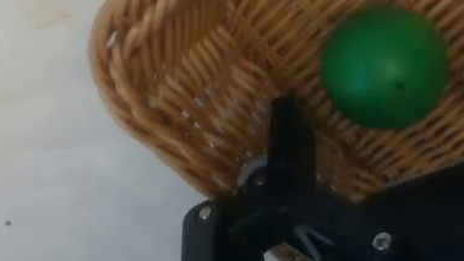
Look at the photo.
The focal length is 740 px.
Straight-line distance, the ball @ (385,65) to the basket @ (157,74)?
76 millimeters.
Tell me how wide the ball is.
45 millimeters.
